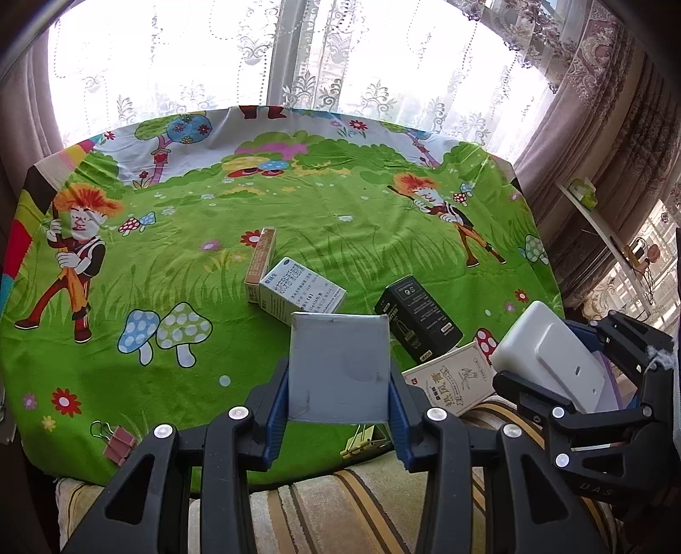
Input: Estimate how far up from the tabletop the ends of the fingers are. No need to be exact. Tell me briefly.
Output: The drop is 4 in.
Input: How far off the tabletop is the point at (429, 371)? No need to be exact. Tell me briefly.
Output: Its height is 2 in.
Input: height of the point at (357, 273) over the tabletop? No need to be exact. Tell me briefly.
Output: It's 0 in up.
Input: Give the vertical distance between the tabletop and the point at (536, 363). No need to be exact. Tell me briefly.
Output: It's 5 in up.
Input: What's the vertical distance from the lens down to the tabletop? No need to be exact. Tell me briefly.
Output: It's 9 in up.
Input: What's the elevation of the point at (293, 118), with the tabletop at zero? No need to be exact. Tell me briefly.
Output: It's 2 in up.
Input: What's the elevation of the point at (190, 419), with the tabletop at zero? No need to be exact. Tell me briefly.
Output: Its height is 0 in.
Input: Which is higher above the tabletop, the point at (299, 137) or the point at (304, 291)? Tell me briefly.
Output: The point at (304, 291) is higher.
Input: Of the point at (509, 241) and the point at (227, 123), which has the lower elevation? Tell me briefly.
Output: The point at (509, 241) is lower.
